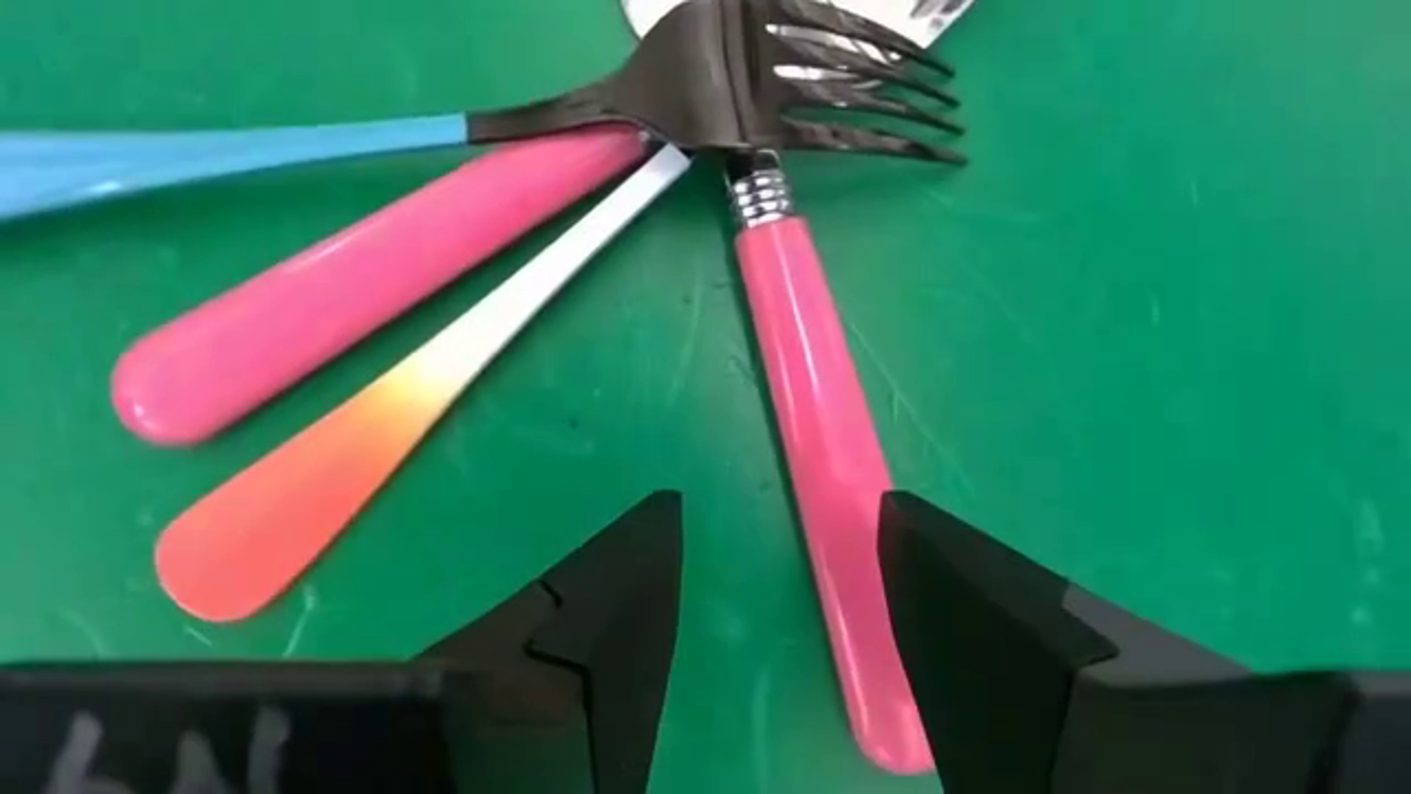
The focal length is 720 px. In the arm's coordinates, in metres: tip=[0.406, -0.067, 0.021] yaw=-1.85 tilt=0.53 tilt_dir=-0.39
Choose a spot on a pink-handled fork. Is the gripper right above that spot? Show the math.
Pink-handled fork: pixel (821, 442)
Spot straight below the gripper: (767, 520)
Offset right in the picture ≈ 0.009 m
Offset up in the picture ≈ 0.014 m
Picture right, in the arm's axes = (cos(yaw), sin(yaw)) = (cos(-1.85), sin(-1.85)) = (-0.276, -0.961)
Picture up, in the arm's axes = (-sin(yaw), cos(yaw)) = (0.961, -0.276)
Move = offset right · picture right + offset up · picture up = 0.009 · (-0.276, -0.961) + 0.014 · (0.961, -0.276) = (0.011, -0.013) m
Goal = tip + move = (0.406, -0.067) + (0.011, -0.013) = (0.417, -0.080) m
Distance to move = √(0.011² + (-0.013)²) = 0.017 m
Lined up (within 0.02 m)? 0.017 < 0.02, so yes
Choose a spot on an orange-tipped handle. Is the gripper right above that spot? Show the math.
Orange-tipped handle: pixel (309, 519)
Spot straight below the gripper: (767, 520)
Offset right in the picture ≈ -0.079 m
Offset up in the picture ≈ 0.000 m
Picture right, in the arm's axes = (cos(yaw), sin(yaw)) = (cos(-1.85), sin(-1.85)) = (-0.276, -0.961)
Picture up, in the arm's axes = (-sin(yaw), cos(yaw)) = (0.961, -0.276)
Move = offset right · picture right + offset up · picture up = -0.079 · (-0.276, -0.961) + 0.000 · (0.961, -0.276) = (0.022, 0.076) m
Goal = tip + move = (0.406, -0.067) + (0.022, 0.076) = (0.428, 0.009) m
Distance to move = √(0.022² + 0.076²) = 0.079 m
Lined up (within 0.02 m)? 0.079 ≥ 0.02, so no
